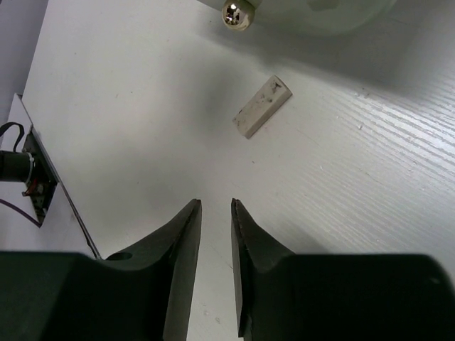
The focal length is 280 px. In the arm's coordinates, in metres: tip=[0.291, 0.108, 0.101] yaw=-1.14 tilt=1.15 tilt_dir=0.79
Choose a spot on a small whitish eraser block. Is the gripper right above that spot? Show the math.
Small whitish eraser block: pixel (274, 94)
Going straight down, the gripper lands at: (291, 208)
Error right in the image: about -0.006 m
Error up in the image: about 0.092 m
Image right, in the arm's axes = (cos(yaw), sin(yaw)) = (cos(-1.14), sin(-1.14)) = (0.418, -0.909)
Image up, in the arm's axes = (-sin(yaw), cos(yaw)) = (0.909, 0.418)
Move = error right * image right + error up * image up = -0.006 * (0.418, -0.909) + 0.092 * (0.909, 0.418) = (0.081, 0.044) m
New position = tip + move = (0.291, 0.108) + (0.081, 0.044) = (0.372, 0.152) m
Distance to move = sqrt(0.081^2 + 0.044^2) = 0.092 m
Lined up (within 0.02 m)? 0.092 >= 0.02, so no
